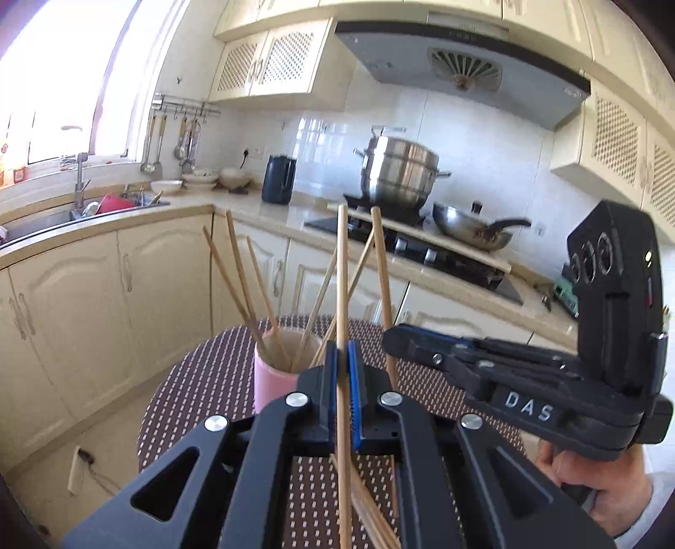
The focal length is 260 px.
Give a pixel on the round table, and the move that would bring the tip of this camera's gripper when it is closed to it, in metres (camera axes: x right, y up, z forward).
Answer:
(203, 389), offset (-0.186, -0.110, 0.167)

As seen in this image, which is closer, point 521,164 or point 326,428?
point 326,428

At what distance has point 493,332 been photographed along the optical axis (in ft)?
2.073

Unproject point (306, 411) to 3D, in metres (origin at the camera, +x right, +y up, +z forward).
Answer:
(-0.010, -0.041, 0.075)

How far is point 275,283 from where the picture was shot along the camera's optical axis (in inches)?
35.54

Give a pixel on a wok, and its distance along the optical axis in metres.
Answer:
[473, 228], 0.712 metres

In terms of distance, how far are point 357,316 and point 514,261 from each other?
0.845 meters

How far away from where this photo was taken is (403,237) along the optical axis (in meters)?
0.812

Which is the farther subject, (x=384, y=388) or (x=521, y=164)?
(x=521, y=164)

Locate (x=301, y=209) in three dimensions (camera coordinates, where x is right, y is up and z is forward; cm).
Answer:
(-17.2, 32.4, 112.0)

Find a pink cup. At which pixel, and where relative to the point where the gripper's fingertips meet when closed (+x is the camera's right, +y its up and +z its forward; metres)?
(270, 382), offset (-0.068, -0.065, 0.108)

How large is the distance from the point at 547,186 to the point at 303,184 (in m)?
1.294

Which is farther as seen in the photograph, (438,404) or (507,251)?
(507,251)

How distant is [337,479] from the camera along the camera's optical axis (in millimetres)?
229

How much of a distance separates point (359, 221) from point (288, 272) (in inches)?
12.23

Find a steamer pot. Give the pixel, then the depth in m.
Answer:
[399,173], 0.802 m

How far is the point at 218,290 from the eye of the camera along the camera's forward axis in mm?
1071

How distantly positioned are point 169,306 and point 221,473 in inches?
41.60

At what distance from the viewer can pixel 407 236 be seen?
0.809 m

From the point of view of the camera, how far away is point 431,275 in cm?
67.5

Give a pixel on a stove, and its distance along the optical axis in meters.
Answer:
(405,245), 0.771 meters

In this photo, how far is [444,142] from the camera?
1.009m
